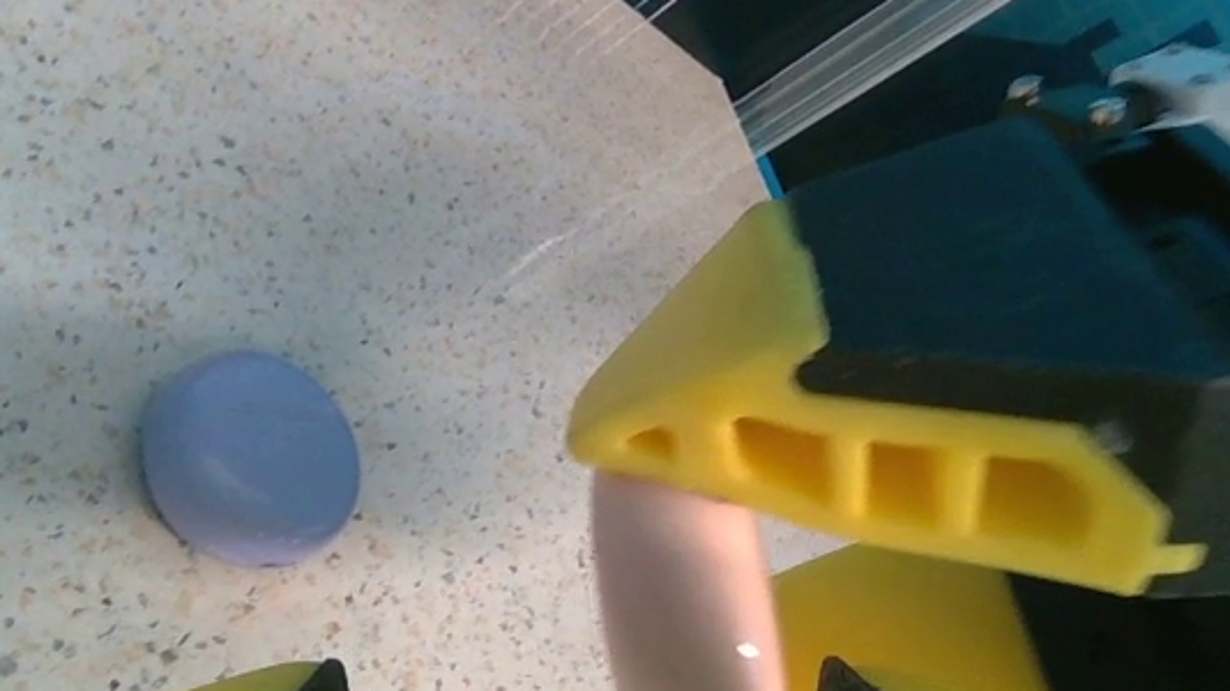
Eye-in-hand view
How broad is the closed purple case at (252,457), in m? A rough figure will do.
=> Best guess: 0.05 metres.
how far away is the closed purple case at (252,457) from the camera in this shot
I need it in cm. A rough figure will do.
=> About 18 centimetres.
